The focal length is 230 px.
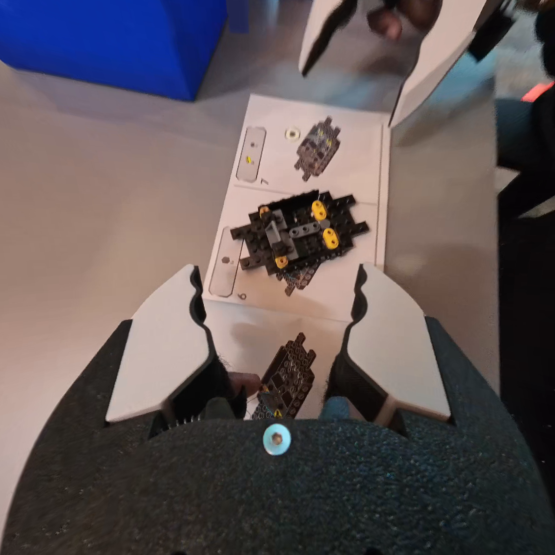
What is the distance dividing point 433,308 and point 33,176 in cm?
33.1

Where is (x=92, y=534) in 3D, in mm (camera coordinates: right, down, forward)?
(-31, 43, 39)

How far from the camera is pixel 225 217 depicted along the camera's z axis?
0.600 ft

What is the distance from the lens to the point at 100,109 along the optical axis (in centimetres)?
21.0

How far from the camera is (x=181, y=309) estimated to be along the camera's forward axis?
9.1cm

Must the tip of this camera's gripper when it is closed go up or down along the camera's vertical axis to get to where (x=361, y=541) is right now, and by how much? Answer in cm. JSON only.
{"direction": "down", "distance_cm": 5.1}

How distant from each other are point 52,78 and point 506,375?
1.480 ft

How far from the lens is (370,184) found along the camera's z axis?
19.0cm

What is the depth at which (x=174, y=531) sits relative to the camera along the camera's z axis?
39 mm

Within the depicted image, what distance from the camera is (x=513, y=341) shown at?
166mm

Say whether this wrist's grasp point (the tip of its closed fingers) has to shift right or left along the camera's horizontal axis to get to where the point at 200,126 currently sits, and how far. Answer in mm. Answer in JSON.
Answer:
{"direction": "left", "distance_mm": 68}

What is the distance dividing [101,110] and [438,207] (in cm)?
30.4

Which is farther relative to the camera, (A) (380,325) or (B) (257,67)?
(B) (257,67)

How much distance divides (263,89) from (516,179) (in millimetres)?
341

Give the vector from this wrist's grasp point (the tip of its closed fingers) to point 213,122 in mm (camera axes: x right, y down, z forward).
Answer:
(-57, -130, 63)

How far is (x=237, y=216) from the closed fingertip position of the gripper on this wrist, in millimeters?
63

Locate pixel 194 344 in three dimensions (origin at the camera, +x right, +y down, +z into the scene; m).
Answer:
(-0.027, 0.022, 0.077)

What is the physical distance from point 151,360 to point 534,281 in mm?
262

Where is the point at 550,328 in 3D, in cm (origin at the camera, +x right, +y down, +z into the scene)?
(19.2, 3.6, 16.4)

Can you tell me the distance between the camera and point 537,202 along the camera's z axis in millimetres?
321

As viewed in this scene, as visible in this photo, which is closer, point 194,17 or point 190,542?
point 190,542

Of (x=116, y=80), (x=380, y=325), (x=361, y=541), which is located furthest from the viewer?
(x=116, y=80)

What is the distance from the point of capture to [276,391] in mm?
150

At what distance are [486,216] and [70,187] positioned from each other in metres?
0.336

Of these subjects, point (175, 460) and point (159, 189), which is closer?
point (175, 460)

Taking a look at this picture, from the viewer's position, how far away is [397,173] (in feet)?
0.641

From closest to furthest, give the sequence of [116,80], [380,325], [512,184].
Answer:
1. [380,325]
2. [116,80]
3. [512,184]
